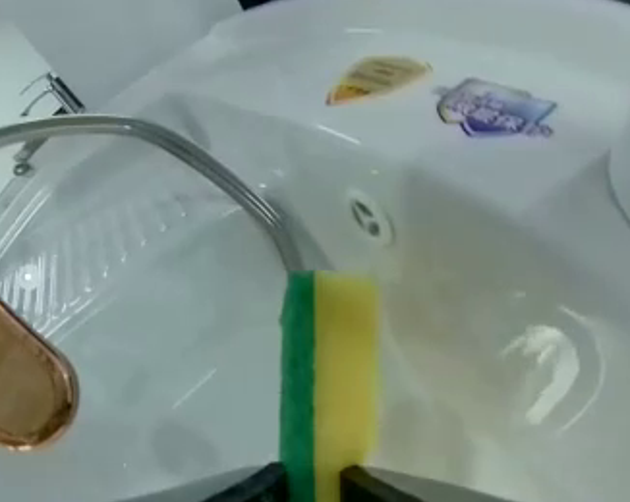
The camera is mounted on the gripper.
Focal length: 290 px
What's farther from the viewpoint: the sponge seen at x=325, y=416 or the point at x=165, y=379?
The point at x=165, y=379
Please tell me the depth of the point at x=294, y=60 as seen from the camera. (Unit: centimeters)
Around 16.7 cm
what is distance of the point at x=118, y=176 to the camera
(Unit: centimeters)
Around 24.8 cm
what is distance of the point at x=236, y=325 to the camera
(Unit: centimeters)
Around 18.0 cm
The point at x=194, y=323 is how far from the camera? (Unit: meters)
Around 0.188 m
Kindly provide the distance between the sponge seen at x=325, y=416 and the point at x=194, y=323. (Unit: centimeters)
Around 13.0 cm
